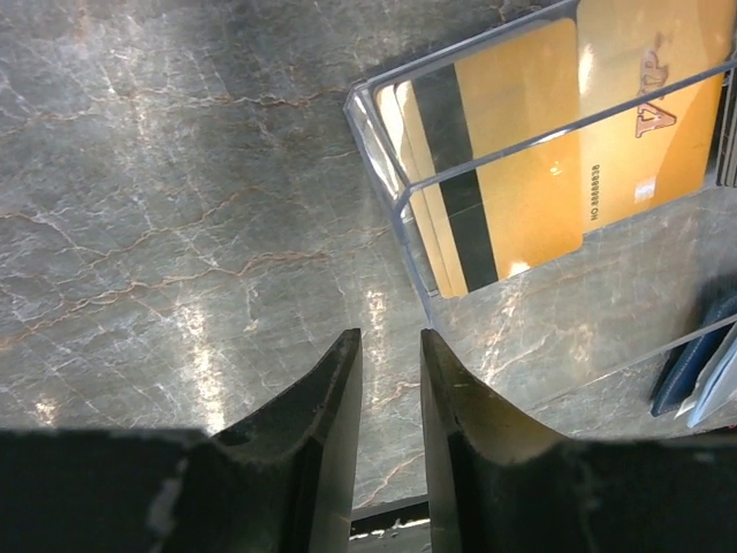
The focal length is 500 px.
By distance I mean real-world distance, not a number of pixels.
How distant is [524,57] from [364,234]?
0.076m

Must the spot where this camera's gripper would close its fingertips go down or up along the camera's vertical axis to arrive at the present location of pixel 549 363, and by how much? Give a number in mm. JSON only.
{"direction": "down", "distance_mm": 26}

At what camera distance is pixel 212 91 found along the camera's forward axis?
5.38 inches

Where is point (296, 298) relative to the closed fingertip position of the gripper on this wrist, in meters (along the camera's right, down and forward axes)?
(-0.033, -0.011, 0.040)

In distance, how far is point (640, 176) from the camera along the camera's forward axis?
0.182 metres

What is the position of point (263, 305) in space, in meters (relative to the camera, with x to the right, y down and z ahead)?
(-0.039, 0.011, 0.187)

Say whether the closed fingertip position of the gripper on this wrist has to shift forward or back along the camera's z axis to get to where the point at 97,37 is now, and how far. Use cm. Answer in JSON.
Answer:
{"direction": "back", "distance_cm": 2.5}

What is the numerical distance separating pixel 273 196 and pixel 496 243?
0.266 feet

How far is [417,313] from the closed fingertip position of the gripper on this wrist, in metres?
0.061

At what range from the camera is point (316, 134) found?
15.0cm

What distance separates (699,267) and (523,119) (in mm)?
144

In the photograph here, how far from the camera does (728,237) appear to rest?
0.731 ft

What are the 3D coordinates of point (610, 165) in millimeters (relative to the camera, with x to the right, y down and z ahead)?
(88, -40, 175)

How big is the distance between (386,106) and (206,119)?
51 millimetres

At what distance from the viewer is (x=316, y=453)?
6.4 centimetres

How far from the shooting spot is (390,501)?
30.7 cm

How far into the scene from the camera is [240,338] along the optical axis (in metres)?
0.195

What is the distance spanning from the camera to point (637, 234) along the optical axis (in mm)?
208

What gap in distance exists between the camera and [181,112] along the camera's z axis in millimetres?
139

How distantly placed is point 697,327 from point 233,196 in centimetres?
25.4

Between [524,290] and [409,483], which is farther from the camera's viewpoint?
[409,483]

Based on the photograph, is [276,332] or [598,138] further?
[276,332]

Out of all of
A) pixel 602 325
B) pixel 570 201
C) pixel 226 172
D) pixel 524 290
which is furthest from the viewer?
pixel 602 325

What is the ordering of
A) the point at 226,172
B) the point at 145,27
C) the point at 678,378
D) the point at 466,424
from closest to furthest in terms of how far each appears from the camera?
the point at 466,424 < the point at 145,27 < the point at 226,172 < the point at 678,378

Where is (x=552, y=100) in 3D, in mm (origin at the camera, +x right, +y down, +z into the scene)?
(58, -55, 153)

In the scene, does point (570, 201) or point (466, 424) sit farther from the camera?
point (570, 201)

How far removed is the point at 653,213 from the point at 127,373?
8.67 inches
